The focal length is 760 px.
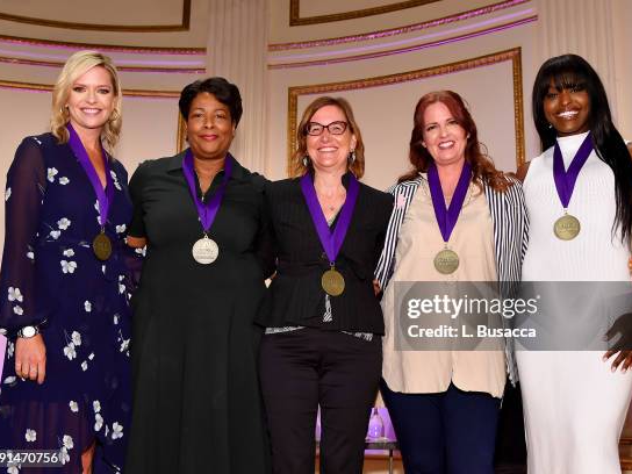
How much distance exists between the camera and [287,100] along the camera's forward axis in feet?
19.8

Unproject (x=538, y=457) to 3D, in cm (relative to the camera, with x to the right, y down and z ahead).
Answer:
(78, 77, 264)

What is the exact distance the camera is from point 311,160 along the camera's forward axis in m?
2.89

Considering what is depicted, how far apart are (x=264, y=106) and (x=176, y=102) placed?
77 centimetres

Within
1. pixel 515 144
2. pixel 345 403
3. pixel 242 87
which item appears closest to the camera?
pixel 345 403

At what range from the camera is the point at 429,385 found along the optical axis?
99.9 inches

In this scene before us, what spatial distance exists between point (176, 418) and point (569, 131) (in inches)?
71.8

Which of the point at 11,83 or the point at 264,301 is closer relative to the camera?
the point at 264,301

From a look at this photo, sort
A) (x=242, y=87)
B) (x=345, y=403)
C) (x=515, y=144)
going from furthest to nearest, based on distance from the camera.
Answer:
(x=242, y=87) → (x=515, y=144) → (x=345, y=403)

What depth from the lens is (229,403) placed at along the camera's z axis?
2733 mm

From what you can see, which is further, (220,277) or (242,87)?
(242,87)

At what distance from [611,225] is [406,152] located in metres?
3.02

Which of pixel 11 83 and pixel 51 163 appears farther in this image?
pixel 11 83

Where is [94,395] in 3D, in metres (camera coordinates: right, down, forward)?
(-0.75, 0.54, 2.57)

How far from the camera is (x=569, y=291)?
2634 mm

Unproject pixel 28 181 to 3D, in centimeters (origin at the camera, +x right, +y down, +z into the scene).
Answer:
(-96, -18, 255)

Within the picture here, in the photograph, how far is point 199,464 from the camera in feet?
8.76

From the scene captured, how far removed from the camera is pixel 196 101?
2.98 m

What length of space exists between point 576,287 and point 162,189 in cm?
157

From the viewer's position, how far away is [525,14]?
5170 millimetres

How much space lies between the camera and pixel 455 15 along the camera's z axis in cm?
548

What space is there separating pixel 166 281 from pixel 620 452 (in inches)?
118

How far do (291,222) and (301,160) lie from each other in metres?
0.33
